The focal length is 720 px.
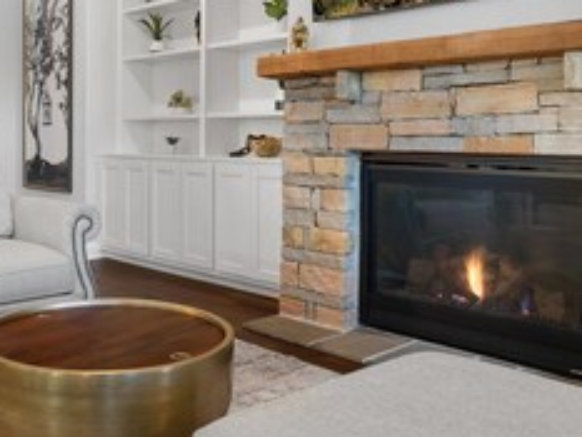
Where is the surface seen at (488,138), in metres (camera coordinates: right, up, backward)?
(0.77, 0.34, -3.17)

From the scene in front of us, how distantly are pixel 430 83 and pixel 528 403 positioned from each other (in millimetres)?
2045

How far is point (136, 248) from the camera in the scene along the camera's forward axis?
17.4 feet

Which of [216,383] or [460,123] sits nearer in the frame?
[216,383]

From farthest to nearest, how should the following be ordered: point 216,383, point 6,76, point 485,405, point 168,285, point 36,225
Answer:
point 6,76 > point 168,285 > point 36,225 > point 216,383 > point 485,405

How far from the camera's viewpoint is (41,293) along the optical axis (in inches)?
107

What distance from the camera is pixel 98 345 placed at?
1.93m

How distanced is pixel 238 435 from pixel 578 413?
64cm

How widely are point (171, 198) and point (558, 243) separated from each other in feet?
8.60

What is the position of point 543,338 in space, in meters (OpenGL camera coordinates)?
(0.96, -0.46, -3.20)

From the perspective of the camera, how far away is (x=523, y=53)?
293cm

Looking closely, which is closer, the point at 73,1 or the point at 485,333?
the point at 485,333

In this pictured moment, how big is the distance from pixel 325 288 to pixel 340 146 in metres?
0.70

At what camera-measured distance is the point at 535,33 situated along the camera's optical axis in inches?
113

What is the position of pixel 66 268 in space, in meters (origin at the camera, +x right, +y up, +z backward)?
(-0.91, -0.20, -2.82)

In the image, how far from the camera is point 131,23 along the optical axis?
5438 millimetres

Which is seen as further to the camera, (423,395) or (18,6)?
(18,6)

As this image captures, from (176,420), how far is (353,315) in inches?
79.1

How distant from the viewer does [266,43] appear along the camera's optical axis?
4.80 m

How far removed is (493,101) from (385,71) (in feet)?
1.69

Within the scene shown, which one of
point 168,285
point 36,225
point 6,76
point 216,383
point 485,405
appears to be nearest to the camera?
point 485,405

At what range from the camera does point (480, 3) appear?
3313mm

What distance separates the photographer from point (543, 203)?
318 cm
